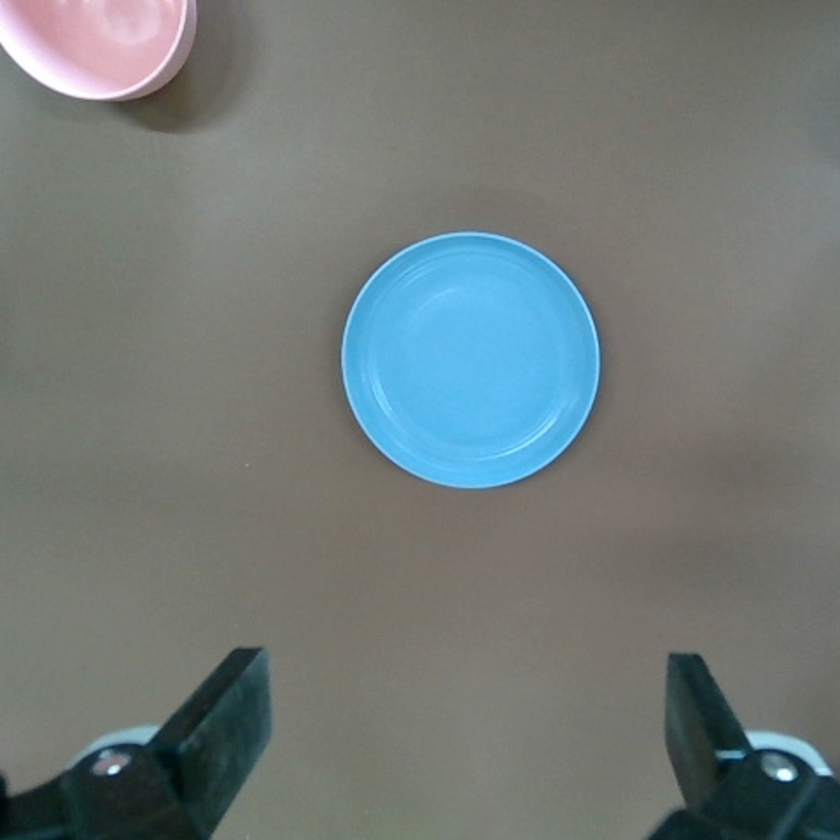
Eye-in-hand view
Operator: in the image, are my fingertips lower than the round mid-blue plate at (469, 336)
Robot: yes
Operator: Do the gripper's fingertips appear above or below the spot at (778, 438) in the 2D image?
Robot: below
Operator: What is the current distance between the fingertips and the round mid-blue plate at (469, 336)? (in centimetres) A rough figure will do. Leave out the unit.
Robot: 40
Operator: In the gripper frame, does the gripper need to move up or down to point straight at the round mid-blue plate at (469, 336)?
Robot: up
